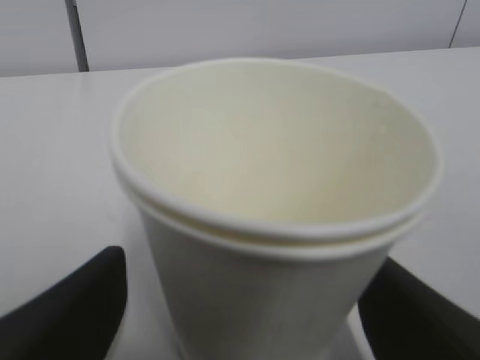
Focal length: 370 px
1. How far left/right, up/down and in/out from the fingertips is the cup? Measure in m. Answer in JSON. Positive means right and up and forward.
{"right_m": 0.010, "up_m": 0.026, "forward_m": 0.023}
